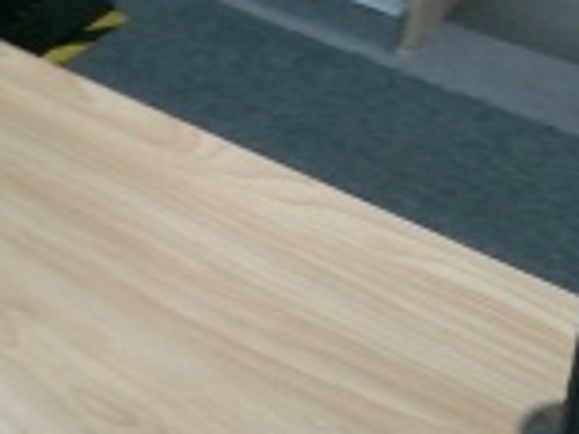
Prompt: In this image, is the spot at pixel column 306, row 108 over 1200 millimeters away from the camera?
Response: yes

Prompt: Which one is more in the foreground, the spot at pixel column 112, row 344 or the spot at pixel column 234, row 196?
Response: spot at pixel column 112, row 344

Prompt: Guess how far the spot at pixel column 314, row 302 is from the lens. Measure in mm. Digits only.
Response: 420

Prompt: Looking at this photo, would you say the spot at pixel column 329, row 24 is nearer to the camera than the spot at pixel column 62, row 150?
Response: no

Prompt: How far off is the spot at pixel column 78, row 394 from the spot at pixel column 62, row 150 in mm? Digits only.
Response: 177

